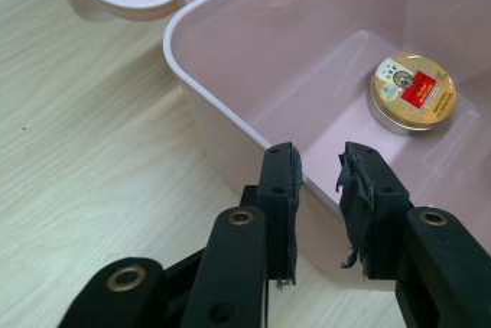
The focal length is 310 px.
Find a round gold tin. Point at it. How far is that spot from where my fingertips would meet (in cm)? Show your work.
Where the fingertips would meet: at (319, 175), depth ≈ 11.4 cm
Round gold tin: at (413, 93), depth ≈ 25.7 cm
Forward = object depth - fingertip depth = 25.7 - 11.4 = 14.3 cm
Right of the fingertips ≈ 8.9 cm
Down from the fingertips ≈ -5.8 cm
Straight-line distance = √(forward² + right² + down²) = √(14.3² + 8.9² + (-5.8)²) = 17.8 cm
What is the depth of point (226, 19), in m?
0.162
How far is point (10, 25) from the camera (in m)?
0.274
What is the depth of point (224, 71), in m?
0.193
